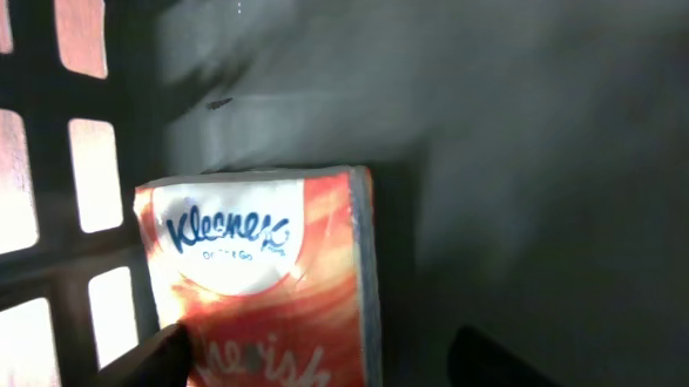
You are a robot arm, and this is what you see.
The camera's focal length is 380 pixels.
How far across, left or right, is the Kleenex pack @ (267, 292) from the jaws? I need it in inches. -> left: 0.3
How far above or below the gripper's pointing line is the Kleenex pack @ (267, 292) in the wrist camera image? I need it in inches. -> up: 0.9
